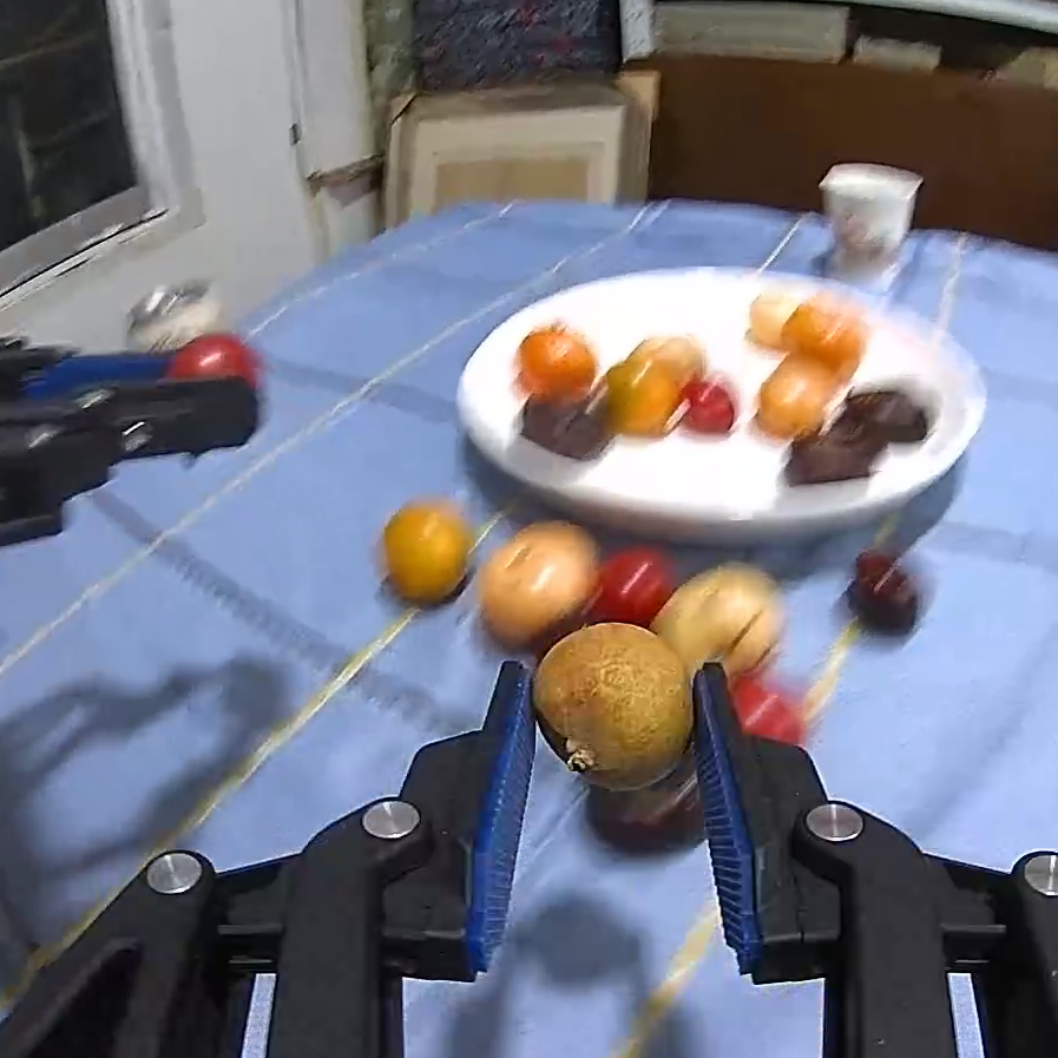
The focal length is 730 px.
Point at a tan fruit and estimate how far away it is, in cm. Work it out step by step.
Pixel: (606, 689)
Edges: (606, 625), (618, 789)
Size in pixels = sqrt((618 - 606)**2 + (789 - 625)**2) = 164 px
Real size ~ 2.7 cm
Depth = focal length * real size / size in pixels = 730 * 2.7 / 164 = 12.0 cm
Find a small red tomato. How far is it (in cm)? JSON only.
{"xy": [639, 578], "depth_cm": 24.8}
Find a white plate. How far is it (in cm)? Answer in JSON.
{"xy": [724, 471], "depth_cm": 32.5}
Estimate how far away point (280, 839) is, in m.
0.192
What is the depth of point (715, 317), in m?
0.442
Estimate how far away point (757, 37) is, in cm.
118.9
